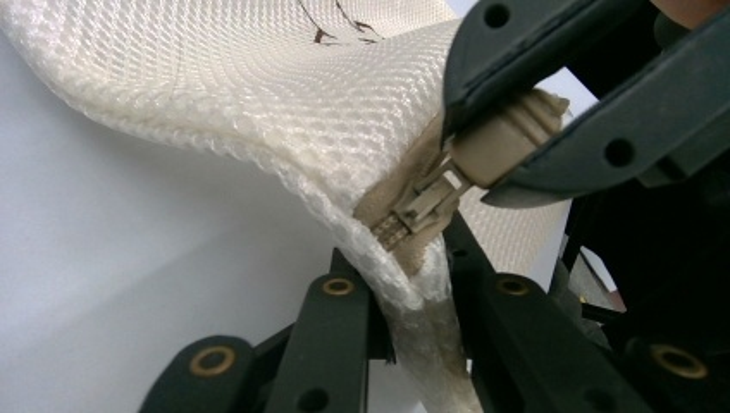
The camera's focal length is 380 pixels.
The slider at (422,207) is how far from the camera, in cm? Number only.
7
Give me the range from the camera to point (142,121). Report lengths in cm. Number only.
8
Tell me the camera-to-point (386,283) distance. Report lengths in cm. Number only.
7
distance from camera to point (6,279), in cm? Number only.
7
